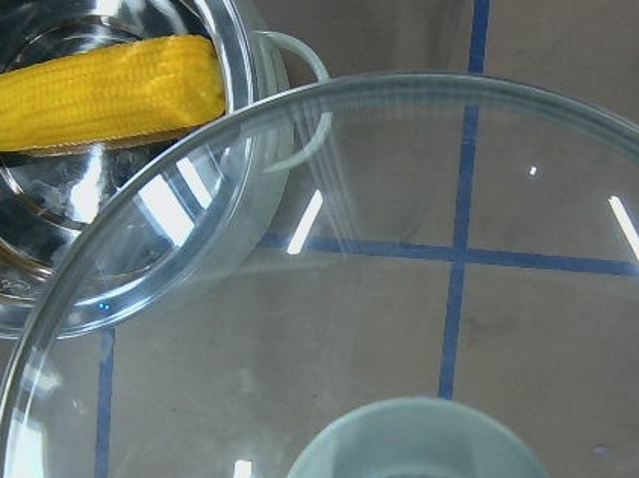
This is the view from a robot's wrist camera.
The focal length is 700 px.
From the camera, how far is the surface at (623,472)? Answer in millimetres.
453 mm.
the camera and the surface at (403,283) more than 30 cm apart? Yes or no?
Yes.
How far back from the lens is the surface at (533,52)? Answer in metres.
0.468 m.
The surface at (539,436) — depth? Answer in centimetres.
47.6 cm.
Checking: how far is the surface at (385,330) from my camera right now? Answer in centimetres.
44.1 cm.
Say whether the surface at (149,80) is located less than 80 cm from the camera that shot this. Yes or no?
Yes.
